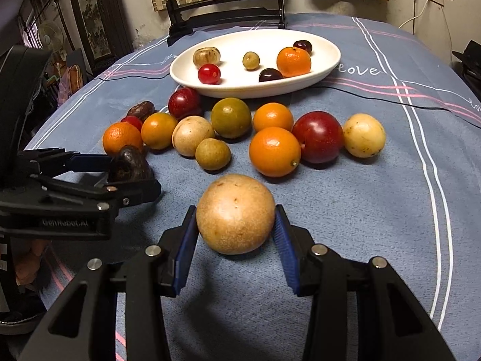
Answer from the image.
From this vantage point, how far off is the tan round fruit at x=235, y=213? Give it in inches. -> 3.8 inches
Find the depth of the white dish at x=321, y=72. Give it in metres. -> 0.201 metres
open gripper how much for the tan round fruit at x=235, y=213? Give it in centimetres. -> 4.1 centimetres
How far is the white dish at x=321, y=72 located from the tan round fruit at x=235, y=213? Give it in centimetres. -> 18.4 centimetres
